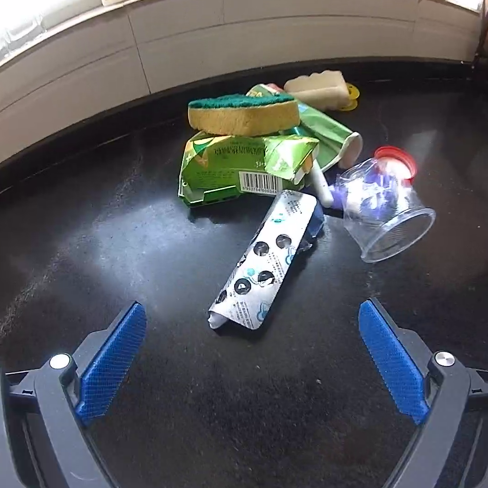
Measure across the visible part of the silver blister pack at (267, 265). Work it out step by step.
Real size ≈ 3.2 cm
Edge pixels: (245, 252), (285, 276)
Size in pixels = √((285 − 245)² + (276 − 252)²) = 47 px
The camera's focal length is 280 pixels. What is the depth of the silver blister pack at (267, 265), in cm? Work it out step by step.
Distance from the camera = focal length × real size ÷ size in pixels = 280 × 3.2 ÷ 47 = 19.1 cm
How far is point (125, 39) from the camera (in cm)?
25.7
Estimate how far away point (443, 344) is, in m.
0.17
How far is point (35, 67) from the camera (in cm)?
22.8
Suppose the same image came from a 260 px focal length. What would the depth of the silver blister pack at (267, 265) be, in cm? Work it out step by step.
Distance from the camera = focal length × real size ÷ size in pixels = 260 × 3.2 ÷ 47 = 17.7 cm
